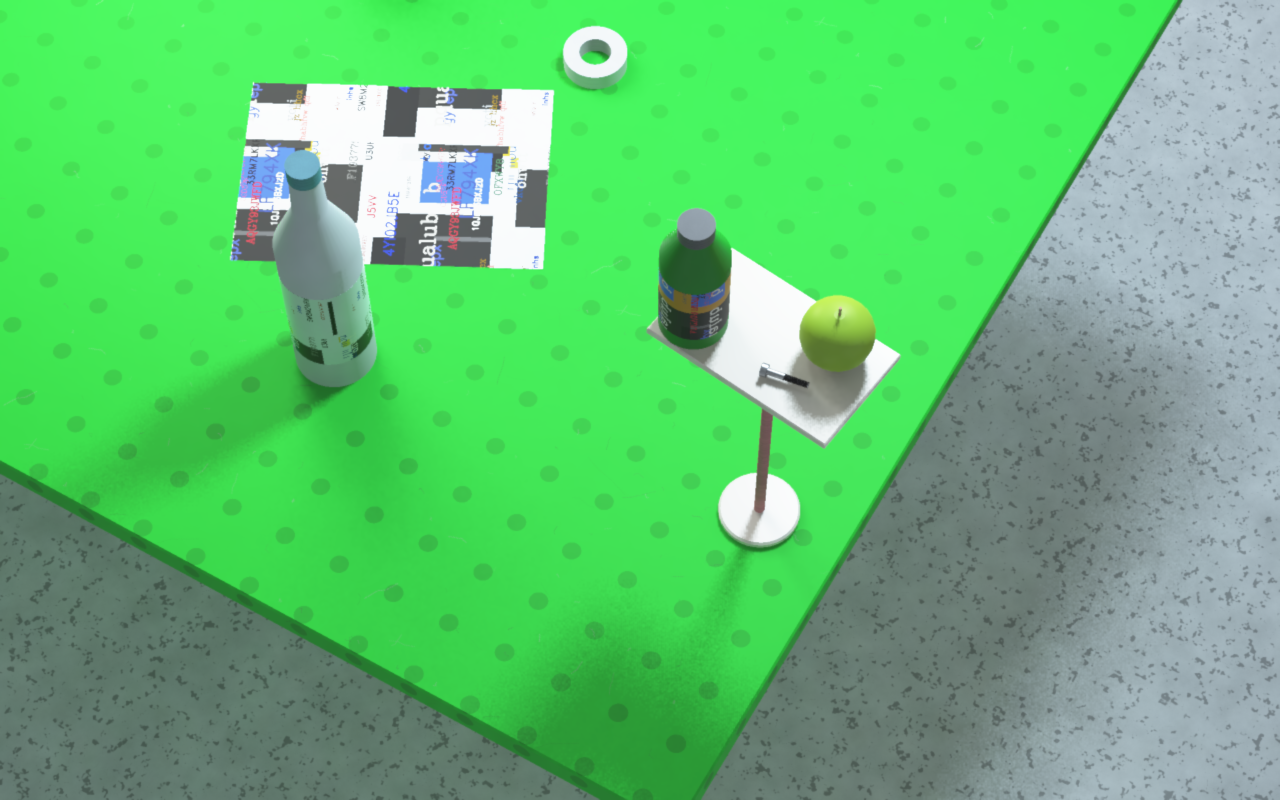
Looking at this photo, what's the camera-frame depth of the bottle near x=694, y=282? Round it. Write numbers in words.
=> two hundred twelve centimetres
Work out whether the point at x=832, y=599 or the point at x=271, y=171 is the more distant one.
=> the point at x=832, y=599
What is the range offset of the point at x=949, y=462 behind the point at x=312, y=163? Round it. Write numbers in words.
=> one hundred twenty centimetres
